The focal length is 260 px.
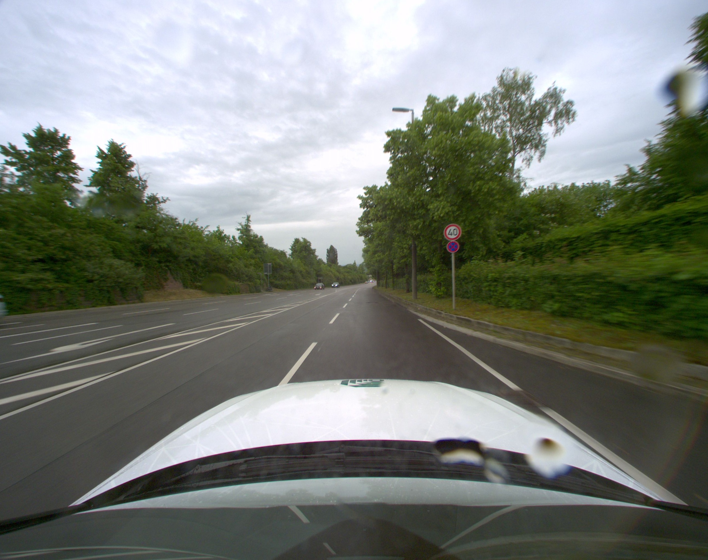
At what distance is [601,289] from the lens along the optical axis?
16.2ft

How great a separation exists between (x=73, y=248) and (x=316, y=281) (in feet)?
175

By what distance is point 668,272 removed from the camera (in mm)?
3898

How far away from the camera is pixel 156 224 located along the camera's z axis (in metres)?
21.8

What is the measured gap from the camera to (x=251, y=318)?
11.1 meters

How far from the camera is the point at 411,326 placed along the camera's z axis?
8.75 metres

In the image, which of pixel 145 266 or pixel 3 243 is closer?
pixel 3 243

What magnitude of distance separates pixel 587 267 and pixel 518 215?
11137 mm

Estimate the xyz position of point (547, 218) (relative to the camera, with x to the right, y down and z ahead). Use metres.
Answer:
(11.75, -3.65, 16.47)

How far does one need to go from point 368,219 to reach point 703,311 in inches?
464

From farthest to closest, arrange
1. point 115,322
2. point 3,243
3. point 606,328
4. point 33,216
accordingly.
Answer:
point 33,216
point 3,243
point 115,322
point 606,328

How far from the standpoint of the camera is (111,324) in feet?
33.5

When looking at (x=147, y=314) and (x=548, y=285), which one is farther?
(x=147, y=314)

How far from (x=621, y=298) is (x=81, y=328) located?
49.4ft

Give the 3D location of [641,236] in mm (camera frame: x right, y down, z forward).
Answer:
(8140, -1191, 7640)

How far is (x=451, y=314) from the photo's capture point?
29.9 feet

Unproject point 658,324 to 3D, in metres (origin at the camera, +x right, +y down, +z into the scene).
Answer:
(4.62, 0.70, 4.08)

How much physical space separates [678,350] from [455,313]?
5531 millimetres

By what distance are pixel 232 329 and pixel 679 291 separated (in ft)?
33.3

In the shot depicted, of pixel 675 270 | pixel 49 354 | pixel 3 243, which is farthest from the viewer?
pixel 3 243

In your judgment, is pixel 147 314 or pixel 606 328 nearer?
pixel 606 328

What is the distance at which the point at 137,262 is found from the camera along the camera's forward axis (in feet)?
69.8

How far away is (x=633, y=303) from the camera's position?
14.8 ft
